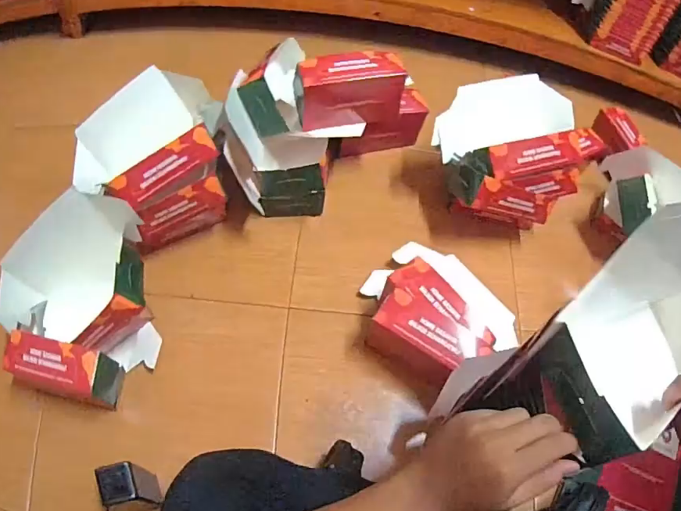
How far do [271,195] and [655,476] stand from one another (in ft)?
2.739

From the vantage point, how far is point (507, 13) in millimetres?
1121

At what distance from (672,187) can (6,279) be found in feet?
4.216

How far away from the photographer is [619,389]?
379 millimetres

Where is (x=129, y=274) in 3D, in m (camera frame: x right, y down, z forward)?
(-0.309, 0.020, 0.652)

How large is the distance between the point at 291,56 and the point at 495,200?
49.4 centimetres

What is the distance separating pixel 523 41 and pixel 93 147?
3.434 feet

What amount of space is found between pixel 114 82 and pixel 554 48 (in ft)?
4.182

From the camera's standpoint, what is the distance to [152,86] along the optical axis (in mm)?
711

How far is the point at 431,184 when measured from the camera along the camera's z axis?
97.9 cm

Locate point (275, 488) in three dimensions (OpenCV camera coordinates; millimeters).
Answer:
(-64, 201, 387)

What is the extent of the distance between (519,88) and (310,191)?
42.7 cm

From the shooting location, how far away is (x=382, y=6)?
3.709ft

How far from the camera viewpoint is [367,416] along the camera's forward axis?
0.701m

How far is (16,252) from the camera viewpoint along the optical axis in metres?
0.597

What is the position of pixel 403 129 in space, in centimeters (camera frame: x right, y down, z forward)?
(11.9, -25.3, 93.6)

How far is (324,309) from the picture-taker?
0.794m

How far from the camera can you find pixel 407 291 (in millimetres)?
682
